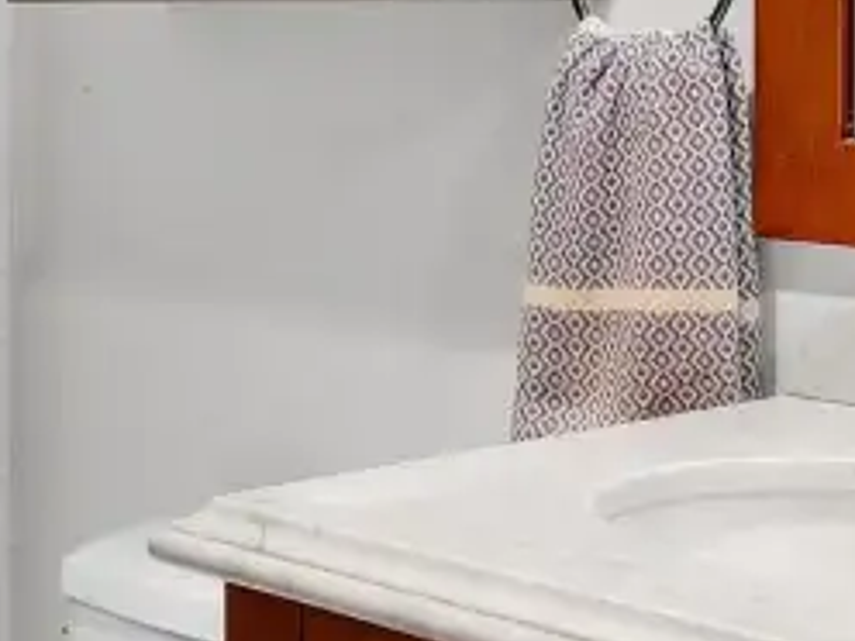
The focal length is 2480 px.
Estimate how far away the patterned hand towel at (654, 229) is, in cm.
185.8
